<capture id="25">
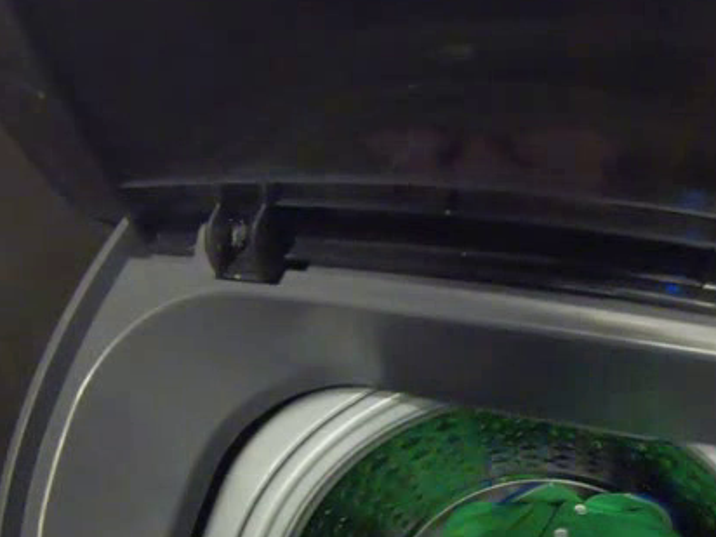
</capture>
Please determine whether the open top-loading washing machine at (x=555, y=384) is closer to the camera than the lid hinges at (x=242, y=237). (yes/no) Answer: yes
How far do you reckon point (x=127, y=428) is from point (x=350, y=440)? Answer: about 8.4 cm
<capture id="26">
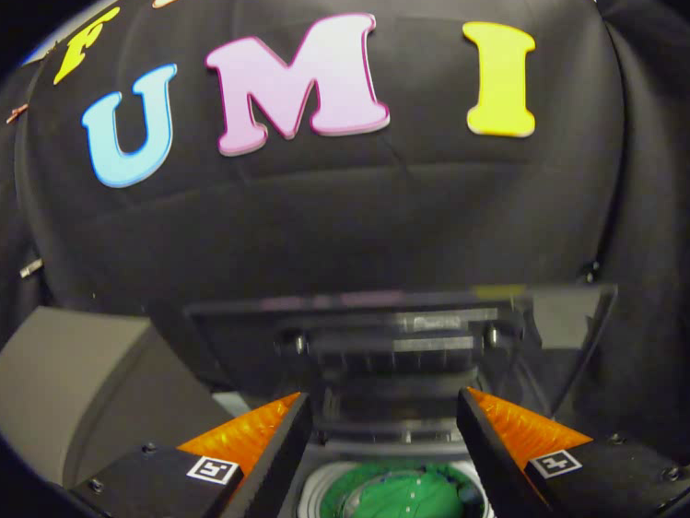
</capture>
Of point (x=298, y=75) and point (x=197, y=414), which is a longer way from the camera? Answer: point (x=298, y=75)
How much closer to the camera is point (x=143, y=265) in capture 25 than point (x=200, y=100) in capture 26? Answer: 30.3 cm
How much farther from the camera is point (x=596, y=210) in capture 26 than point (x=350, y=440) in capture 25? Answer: 37.2 cm
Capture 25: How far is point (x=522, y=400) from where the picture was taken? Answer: about 16.8 cm
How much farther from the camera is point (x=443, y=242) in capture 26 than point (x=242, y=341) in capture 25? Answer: 45.8 cm
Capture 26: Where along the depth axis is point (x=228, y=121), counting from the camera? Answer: about 54.2 cm
